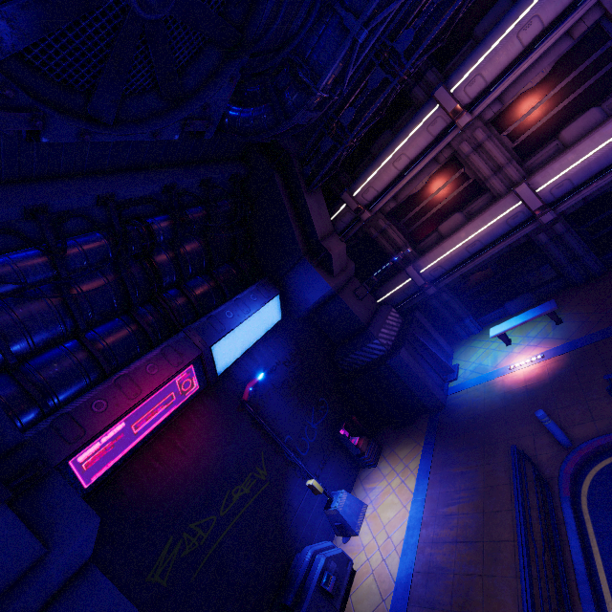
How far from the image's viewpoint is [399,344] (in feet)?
44.2

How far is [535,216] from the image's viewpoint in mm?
11430

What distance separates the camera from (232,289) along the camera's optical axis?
12898mm

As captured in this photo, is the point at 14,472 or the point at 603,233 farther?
the point at 603,233

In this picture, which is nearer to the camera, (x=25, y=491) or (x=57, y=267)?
(x=25, y=491)

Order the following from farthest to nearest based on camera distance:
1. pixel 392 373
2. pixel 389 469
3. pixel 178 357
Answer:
pixel 392 373, pixel 389 469, pixel 178 357

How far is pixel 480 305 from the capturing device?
14.9m

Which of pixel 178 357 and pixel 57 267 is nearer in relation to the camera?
pixel 57 267

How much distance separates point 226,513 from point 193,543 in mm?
1100

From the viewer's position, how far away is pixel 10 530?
418 cm

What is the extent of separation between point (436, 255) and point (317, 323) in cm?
613

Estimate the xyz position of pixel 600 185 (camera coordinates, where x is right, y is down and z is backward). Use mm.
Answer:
(10007, -4117, -10414)

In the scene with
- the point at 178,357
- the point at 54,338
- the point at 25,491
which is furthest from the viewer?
the point at 178,357

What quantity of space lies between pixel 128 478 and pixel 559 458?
10922 mm

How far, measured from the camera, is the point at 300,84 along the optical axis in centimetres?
666

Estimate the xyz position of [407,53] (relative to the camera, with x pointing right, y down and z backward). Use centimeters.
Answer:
(308, -765, -926)

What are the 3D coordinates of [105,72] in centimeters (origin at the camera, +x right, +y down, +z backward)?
(-313, -365, -478)

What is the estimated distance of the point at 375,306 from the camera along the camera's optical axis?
47.9ft

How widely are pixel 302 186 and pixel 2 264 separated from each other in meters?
9.32

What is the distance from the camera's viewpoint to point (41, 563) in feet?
14.8

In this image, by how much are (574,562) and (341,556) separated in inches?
220

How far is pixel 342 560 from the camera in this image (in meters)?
8.73

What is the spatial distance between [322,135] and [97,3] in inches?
328
